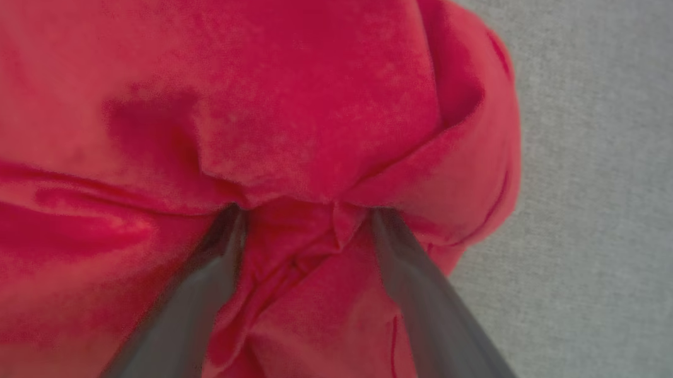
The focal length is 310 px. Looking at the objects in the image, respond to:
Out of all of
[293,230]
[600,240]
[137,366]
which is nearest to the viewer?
[137,366]

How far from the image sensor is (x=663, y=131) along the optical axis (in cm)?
12.3

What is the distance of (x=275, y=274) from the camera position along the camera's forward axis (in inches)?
4.08

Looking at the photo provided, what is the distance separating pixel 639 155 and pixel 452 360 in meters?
0.124

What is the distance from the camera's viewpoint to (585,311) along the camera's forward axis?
0.124 m

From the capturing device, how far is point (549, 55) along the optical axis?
11.3 centimetres

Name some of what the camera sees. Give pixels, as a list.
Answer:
- red cloth (234,94)

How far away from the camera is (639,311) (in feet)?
0.421

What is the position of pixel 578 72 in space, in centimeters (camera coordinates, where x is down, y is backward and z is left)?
(-4.3, -11.5, -9.0)

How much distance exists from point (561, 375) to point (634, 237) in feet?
0.207

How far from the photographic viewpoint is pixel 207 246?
8.1 centimetres

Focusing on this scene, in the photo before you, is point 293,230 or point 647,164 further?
point 647,164

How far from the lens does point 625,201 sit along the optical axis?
12.2 cm

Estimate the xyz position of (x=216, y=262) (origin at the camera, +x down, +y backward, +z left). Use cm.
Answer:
(1.9, -7.7, 3.0)

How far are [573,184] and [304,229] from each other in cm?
10.2

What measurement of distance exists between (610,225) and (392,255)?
10.0 cm

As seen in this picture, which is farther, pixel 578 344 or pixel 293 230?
pixel 578 344

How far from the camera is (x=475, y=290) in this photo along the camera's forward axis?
117 mm
